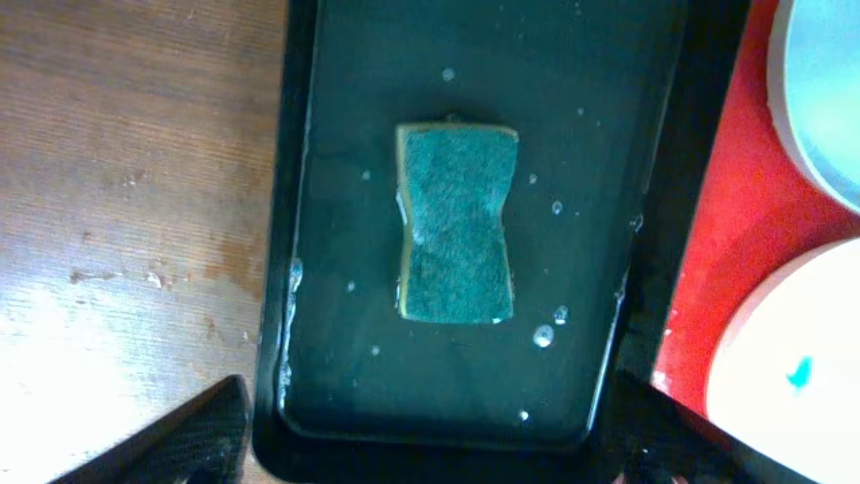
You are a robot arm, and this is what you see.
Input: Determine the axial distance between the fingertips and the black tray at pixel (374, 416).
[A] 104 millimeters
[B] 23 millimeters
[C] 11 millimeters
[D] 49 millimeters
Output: [A] 104 millimeters
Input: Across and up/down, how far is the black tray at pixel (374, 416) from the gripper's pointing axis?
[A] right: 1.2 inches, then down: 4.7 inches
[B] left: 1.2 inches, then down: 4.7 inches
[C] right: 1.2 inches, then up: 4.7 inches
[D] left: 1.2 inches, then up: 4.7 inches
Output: [B] left: 1.2 inches, then down: 4.7 inches
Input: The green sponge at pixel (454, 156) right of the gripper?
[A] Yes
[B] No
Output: [A] Yes
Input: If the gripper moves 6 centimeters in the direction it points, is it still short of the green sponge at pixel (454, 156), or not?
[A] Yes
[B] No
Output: [A] Yes
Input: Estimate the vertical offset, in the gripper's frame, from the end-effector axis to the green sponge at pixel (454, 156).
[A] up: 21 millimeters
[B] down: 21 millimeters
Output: [A] up: 21 millimeters
